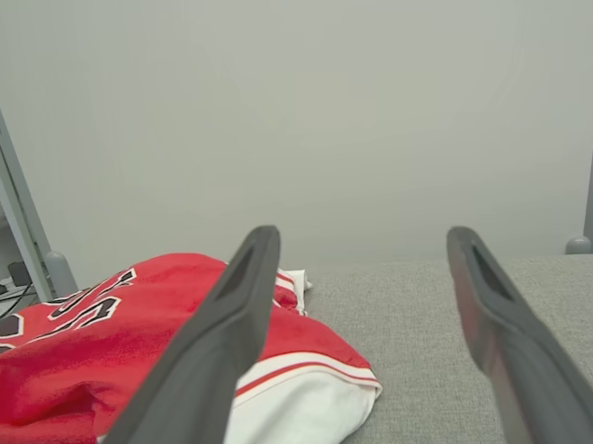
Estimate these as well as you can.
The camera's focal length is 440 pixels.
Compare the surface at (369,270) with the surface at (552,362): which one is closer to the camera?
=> the surface at (552,362)
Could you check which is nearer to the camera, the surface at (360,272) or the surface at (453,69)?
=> the surface at (360,272)
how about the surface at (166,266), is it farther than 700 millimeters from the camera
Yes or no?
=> no
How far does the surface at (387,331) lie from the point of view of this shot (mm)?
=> 341 millimeters
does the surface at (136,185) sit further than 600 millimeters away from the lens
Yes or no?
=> yes
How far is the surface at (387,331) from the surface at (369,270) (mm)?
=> 114 millimeters
